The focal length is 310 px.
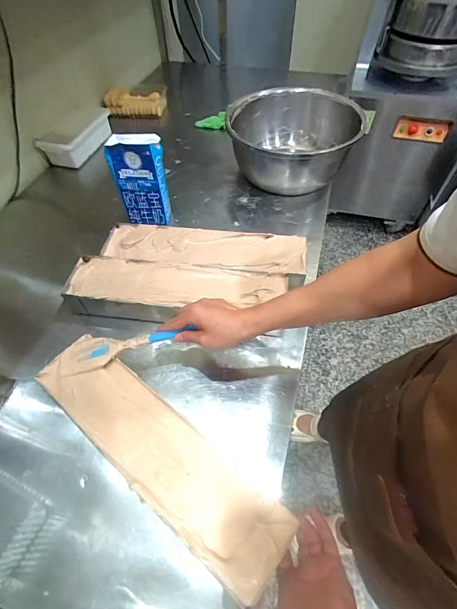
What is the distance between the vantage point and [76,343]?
0.495 meters

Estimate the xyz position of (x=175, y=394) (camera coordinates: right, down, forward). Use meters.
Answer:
(-0.088, 0.149, 0.515)

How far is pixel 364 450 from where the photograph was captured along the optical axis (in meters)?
0.479

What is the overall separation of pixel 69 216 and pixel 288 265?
0.737m

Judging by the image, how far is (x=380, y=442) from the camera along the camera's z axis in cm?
42.1

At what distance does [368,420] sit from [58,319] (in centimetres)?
59.3

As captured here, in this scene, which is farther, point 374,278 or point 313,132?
point 313,132

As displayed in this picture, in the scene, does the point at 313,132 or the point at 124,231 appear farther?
the point at 313,132

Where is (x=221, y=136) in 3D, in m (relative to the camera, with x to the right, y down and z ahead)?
(-0.022, -0.534, 0.992)

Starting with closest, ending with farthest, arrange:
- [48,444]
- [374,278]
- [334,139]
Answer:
[374,278] → [48,444] → [334,139]

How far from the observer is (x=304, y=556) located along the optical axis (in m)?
0.368

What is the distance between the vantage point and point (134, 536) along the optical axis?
39.9 centimetres

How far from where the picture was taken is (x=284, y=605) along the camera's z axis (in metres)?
0.317

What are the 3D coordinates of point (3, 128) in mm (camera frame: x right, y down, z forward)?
(-558, -436, 770)

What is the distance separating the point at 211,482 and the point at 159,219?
22.38 inches

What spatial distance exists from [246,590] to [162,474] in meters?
0.149

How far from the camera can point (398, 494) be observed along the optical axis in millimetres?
367

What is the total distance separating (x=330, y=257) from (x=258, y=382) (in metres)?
1.435

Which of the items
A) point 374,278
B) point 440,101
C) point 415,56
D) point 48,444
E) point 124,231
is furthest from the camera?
point 440,101

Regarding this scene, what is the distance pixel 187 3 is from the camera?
1213mm

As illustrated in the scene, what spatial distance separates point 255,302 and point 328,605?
1.258 feet

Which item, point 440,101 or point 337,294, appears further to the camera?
point 440,101

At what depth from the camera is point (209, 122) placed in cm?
101.8
